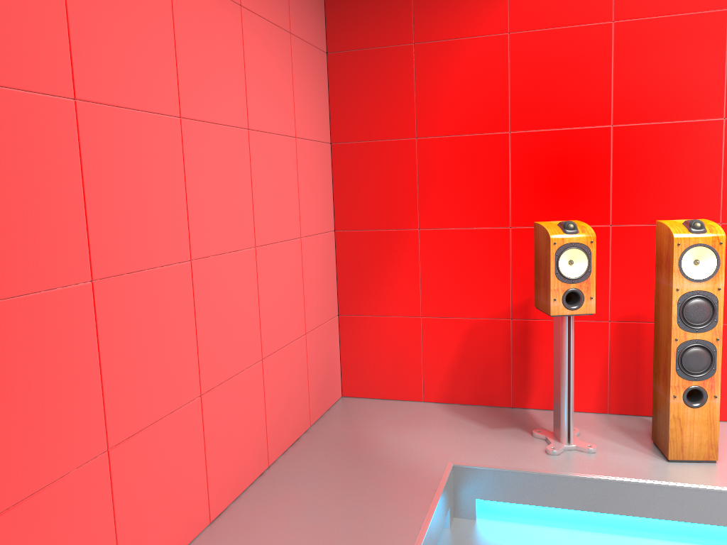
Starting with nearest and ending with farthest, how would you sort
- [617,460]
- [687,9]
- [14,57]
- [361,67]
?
1. [14,57]
2. [617,460]
3. [687,9]
4. [361,67]

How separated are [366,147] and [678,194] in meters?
1.63

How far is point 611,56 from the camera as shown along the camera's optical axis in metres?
3.11

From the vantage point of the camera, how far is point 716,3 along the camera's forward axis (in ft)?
9.66

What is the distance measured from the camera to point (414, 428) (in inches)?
128

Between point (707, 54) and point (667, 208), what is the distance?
2.41ft

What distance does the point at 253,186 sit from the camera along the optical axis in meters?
2.70

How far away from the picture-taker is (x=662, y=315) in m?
2.77

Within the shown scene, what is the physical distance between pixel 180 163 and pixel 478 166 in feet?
5.68

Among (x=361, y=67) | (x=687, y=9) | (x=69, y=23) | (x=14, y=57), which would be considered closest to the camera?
(x=14, y=57)

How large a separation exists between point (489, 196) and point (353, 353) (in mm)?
1209

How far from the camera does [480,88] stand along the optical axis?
3.31m

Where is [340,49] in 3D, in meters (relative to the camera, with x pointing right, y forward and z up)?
(-0.13, 3.51, 1.24)

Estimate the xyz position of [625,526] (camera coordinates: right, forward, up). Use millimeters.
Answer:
(1126, 2710, -1092)

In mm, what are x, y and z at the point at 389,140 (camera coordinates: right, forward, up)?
(144, 3495, 731)

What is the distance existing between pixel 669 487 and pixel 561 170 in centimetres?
158

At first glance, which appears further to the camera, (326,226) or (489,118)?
(326,226)

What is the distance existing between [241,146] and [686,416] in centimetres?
221

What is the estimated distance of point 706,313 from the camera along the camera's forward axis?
8.63ft

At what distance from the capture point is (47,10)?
5.31ft

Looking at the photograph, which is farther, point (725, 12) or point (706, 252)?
point (725, 12)

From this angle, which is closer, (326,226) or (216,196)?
(216,196)

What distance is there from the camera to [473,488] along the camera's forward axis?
110 inches
